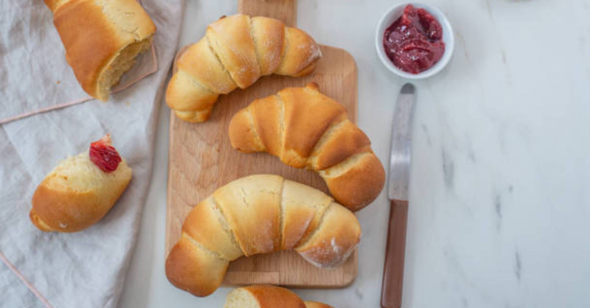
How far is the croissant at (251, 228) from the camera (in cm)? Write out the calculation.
Edges: (165, 264), (358, 220)
Physical size ≈ 17.7 cm
Size in the image = sqrt((358 - 165)^2 + (264 - 220)^2) = 198 px
Focal length ≈ 930 px
Distance from the camera = focal length * physical size / size in the image = 930 * 17.7 / 198 = 83.1 cm
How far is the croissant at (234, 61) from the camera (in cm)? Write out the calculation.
Edges: (165, 101), (310, 36)
Physical size ≈ 14.5 cm
Size in the image = sqrt((310 - 165)^2 + (101 - 36)^2) = 159 px
Distance from the camera = focal length * physical size / size in the image = 930 * 14.5 / 159 = 84.8 cm
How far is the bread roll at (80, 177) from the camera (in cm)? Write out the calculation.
Edges: (31, 222), (126, 162)
Physical size ≈ 10.2 cm
Size in the image = sqrt((126 - 31)^2 + (222 - 162)^2) = 112 px
Distance from the camera = focal length * physical size / size in the image = 930 * 10.2 / 112 = 84.7 cm
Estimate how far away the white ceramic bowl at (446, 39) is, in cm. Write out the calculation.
Edges: (374, 40), (455, 40)
Physical size ≈ 7.7 cm
Size in the image = 455 - 374 = 81 px
Distance from the camera = focal length * physical size / size in the image = 930 * 7.7 / 81 = 88.4 cm
